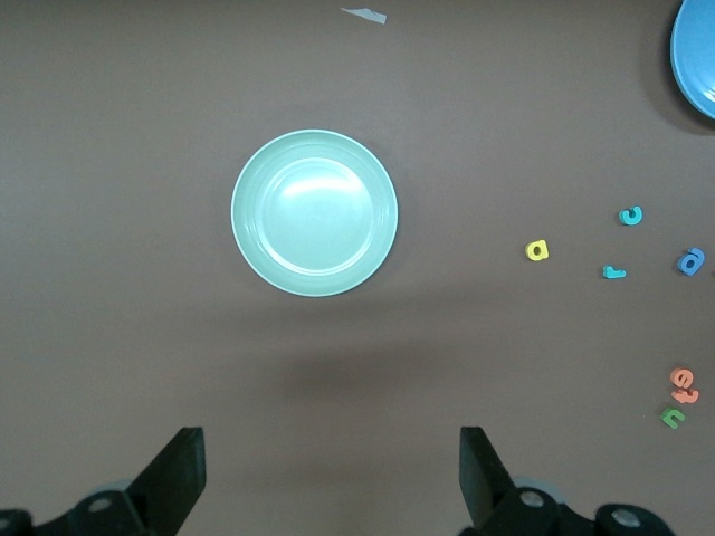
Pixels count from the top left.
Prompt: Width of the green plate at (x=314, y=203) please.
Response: 19.6 centimetres

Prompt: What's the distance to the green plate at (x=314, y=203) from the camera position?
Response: 53.2 centimetres

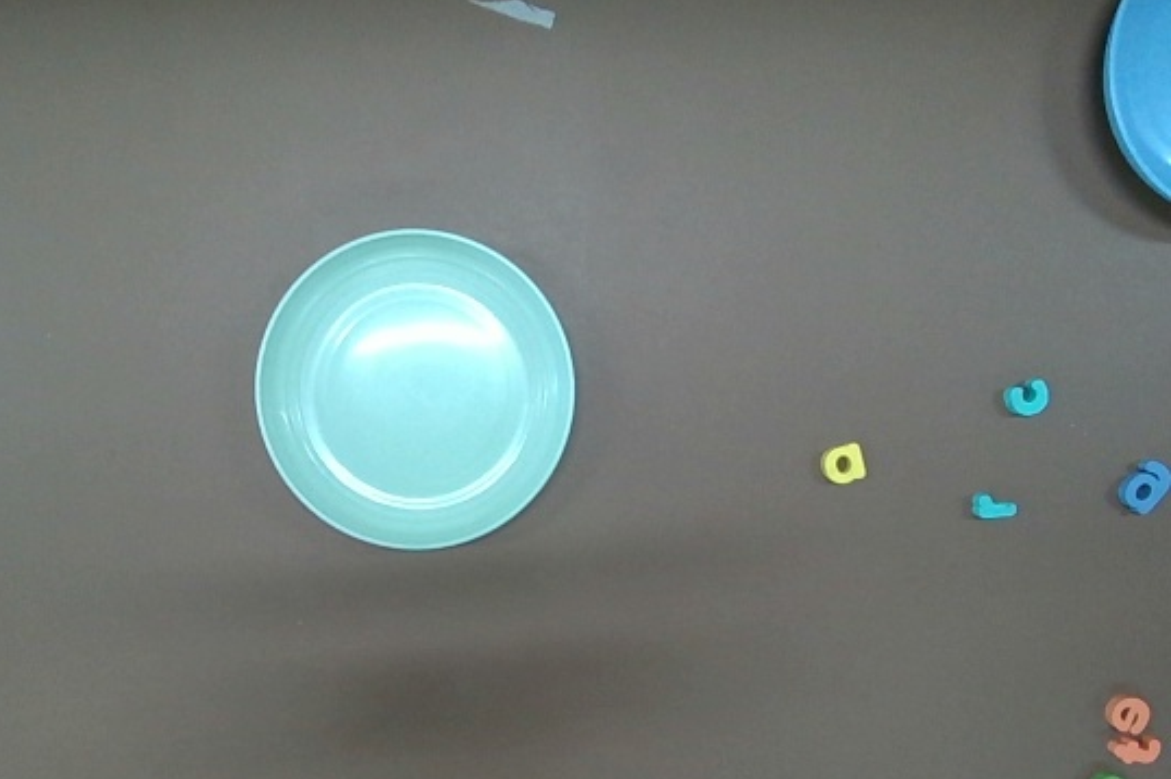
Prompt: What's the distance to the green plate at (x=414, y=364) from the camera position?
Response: 54.0 centimetres

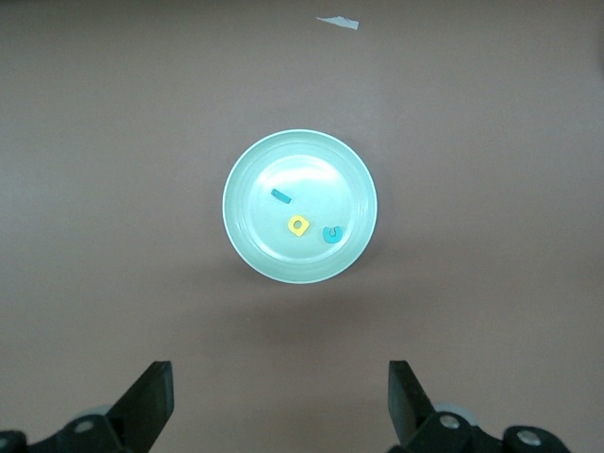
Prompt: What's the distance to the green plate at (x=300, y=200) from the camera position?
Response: 48.6 centimetres

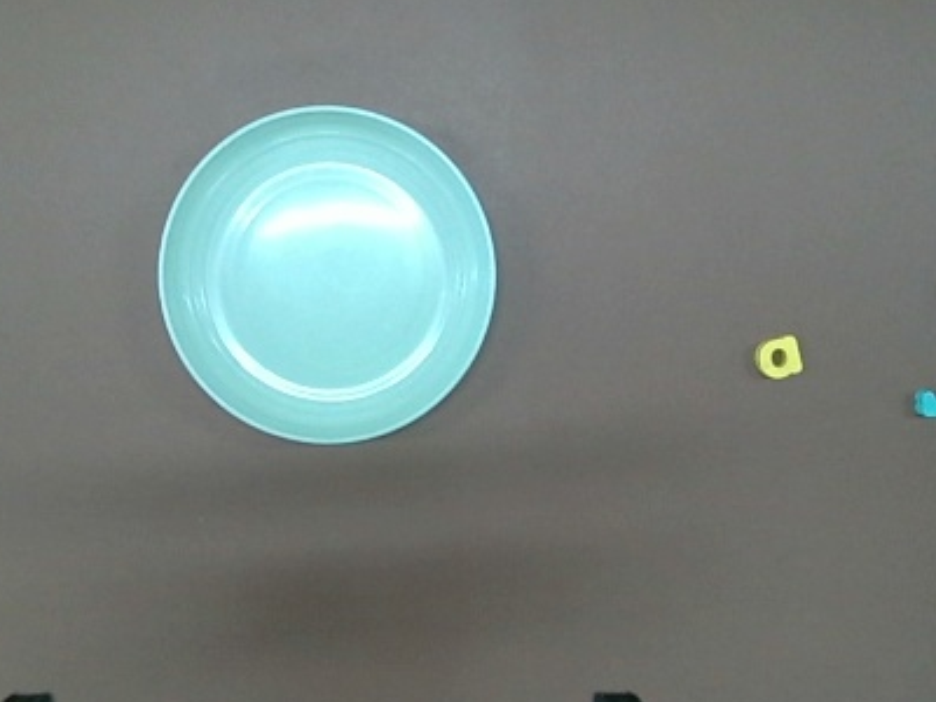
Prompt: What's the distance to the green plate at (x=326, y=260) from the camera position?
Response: 55.0 centimetres

